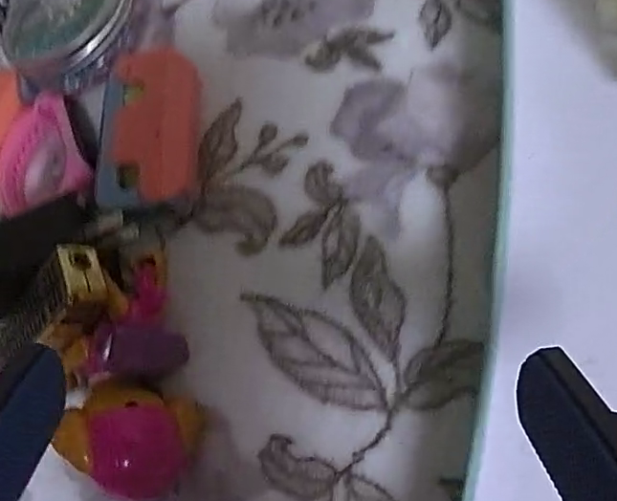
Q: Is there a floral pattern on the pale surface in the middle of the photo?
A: Yes, there is.
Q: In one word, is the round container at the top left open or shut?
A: Shut
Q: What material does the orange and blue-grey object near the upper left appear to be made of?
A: Plastic, apparently
Q: Tell me how far into the scene the teal-rimmed tray near (571,193) sits, measured from the camera. Measure in millimetres.
A: 182 mm
Q: How far does the surface at (362,342) lie from the point of view of this shot, in millimetres?
A: 190 mm
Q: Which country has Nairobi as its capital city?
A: Kenya
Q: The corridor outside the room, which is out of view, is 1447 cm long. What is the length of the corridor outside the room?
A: 1447 cm
